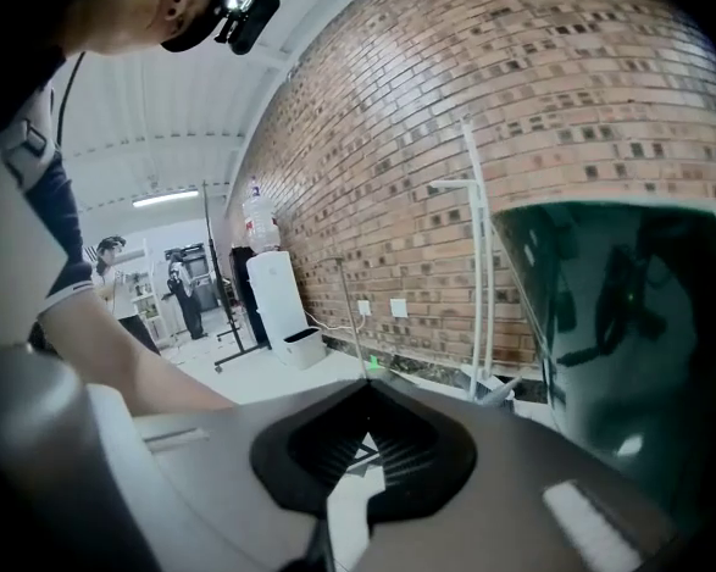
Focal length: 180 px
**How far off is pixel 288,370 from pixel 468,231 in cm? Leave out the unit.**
139.6

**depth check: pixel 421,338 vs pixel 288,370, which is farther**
pixel 288,370

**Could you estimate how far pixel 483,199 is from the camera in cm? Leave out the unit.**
40.1

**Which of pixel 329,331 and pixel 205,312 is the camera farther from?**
pixel 205,312

